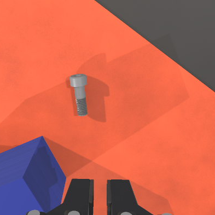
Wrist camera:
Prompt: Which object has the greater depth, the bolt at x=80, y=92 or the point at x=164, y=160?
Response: The point at x=164, y=160.

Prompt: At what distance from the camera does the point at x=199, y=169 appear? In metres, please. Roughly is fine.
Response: Around 0.29 m.

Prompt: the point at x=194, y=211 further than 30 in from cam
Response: No.

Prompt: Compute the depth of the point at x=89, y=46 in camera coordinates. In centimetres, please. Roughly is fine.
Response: Around 25 cm.

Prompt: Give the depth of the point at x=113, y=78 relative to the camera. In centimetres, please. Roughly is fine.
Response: Around 26 cm.

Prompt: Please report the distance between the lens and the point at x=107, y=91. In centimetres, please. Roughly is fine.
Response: Around 26 cm.

